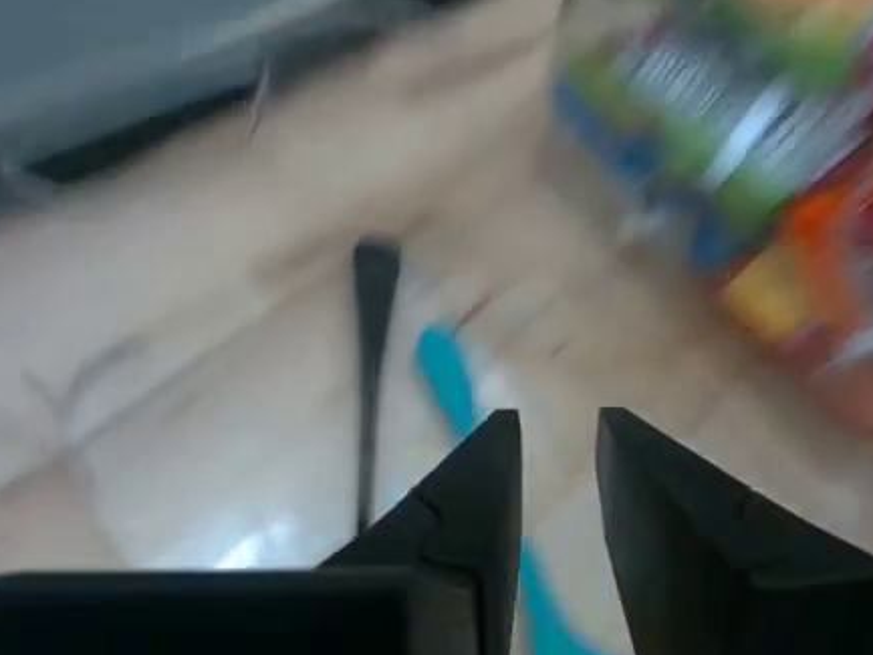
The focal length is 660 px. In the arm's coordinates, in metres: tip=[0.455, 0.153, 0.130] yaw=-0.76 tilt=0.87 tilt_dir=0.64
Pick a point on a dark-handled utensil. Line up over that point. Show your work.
Dark-handled utensil: pixel (376, 258)
Where the gripper would land: (459, 570)
Offset right in the image ≈ -0.041 m
Offset up in the image ≈ 0.123 m
Image right, in the arm's axes = (cos(yaw), sin(yaw)) = (cos(-0.76), sin(-0.76)) = (0.725, -0.689)
Image up, in the arm's axes = (-sin(yaw), cos(yaw)) = (0.689, 0.725)
Move = offset right × image right + offset up × image up = -0.041 × (0.725, -0.689) + 0.123 × (0.689, 0.725) = (0.055, 0.117) m
Goal = tip + move = (0.455, 0.153) + (0.055, 0.117) = (0.510, 0.270) m
Length of the move = √(0.055² + 0.117²) = 0.129 m
Lined up to begin with (within 0.02 m)? 0.129 ≥ 0.02, so no
